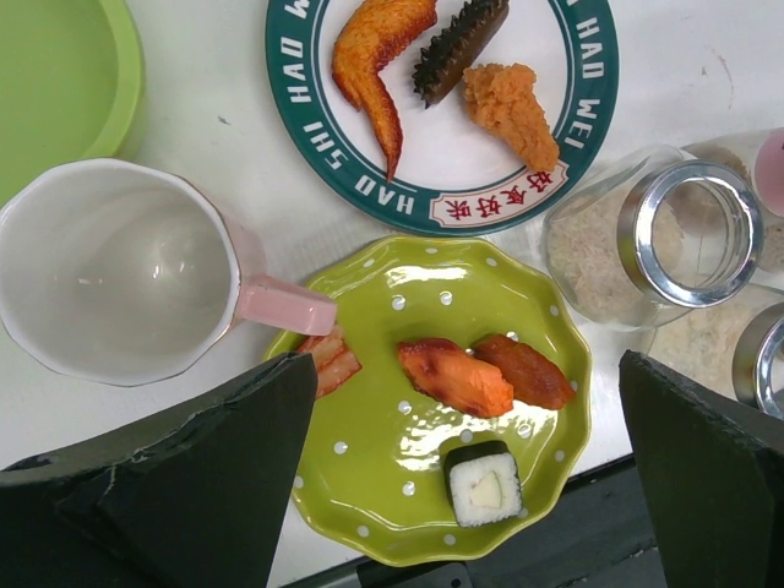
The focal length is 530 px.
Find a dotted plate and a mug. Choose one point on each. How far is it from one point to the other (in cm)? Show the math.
Dotted plate: at (422, 287), depth ≈ 31.6 cm
Mug: at (125, 275), depth ≈ 26.6 cm
Offset in the image plane ≈ 14.5 cm
Depth offset = 31.6 - 26.6 = 5.0 cm
Straight-line distance = √(offset in the image plane² + depth offset²) = √(14.5² + 5.0²) = 15.3 cm
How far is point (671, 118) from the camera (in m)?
0.350
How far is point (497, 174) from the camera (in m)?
0.321
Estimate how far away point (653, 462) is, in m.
0.122
